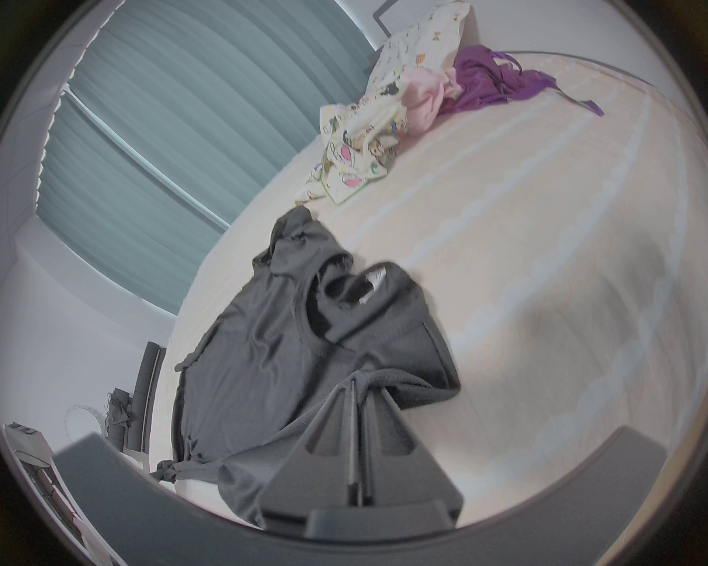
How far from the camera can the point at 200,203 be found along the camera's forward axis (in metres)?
1.243

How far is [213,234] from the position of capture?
4.784ft

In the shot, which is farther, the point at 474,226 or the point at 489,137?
the point at 489,137

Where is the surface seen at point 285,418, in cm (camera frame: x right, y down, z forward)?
(-5.7, 11.3, 13.5)

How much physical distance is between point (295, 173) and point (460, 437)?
0.811m

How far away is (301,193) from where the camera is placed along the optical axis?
0.356 metres

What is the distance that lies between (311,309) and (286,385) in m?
0.073

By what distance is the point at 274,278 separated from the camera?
0.261 m

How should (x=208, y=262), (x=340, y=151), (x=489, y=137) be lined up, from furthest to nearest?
(x=208, y=262) > (x=340, y=151) > (x=489, y=137)

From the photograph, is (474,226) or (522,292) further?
(474,226)

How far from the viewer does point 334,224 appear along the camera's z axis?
261mm

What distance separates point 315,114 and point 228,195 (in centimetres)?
91.8

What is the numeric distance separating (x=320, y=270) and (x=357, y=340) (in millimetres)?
71

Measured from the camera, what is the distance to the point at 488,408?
7.9cm

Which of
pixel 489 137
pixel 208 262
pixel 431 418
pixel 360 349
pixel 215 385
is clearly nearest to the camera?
pixel 431 418

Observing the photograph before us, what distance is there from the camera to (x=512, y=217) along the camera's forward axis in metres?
0.118

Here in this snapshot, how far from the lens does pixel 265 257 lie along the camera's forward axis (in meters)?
0.312

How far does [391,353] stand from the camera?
111 mm

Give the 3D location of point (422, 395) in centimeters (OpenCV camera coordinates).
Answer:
(3.8, 6.2, 9.2)

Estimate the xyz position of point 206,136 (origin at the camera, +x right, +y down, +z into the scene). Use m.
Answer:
(-1.052, -1.051, 0.937)

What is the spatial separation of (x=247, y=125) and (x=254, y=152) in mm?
210

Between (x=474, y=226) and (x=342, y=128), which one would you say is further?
(x=342, y=128)

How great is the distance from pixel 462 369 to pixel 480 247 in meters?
0.089
